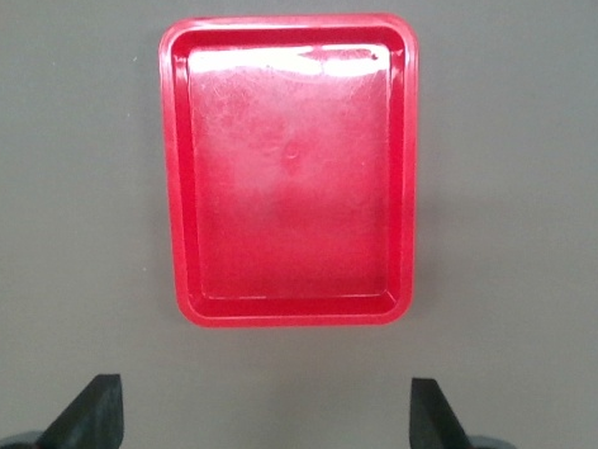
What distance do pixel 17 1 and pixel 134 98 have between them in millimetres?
157

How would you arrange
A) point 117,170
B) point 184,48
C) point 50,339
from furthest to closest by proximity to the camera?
point 50,339 > point 117,170 > point 184,48

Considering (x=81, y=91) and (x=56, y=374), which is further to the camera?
(x=56, y=374)

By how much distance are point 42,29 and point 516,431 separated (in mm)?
728

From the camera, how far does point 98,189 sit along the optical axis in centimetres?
55.7

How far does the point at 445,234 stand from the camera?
562 mm

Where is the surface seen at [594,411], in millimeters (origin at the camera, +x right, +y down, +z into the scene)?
(368, 232, 608)

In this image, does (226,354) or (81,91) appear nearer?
(81,91)

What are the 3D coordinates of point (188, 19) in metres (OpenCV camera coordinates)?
(-0.112, -0.208, 0.490)

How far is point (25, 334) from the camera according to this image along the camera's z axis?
0.597 metres

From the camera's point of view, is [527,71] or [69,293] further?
[69,293]

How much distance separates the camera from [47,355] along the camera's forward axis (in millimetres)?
602

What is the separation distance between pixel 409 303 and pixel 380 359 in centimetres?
8.8

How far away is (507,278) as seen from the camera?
572mm

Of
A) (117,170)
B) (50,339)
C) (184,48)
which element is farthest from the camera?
(50,339)

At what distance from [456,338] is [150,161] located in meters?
0.414

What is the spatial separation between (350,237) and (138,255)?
246mm

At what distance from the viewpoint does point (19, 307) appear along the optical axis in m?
0.589

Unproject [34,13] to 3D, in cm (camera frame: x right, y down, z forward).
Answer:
(-28.3, -22.6, 51.6)

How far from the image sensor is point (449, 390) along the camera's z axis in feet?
1.980

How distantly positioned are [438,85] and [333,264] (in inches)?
9.08

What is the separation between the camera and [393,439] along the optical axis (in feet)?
2.031

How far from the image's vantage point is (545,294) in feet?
1.890
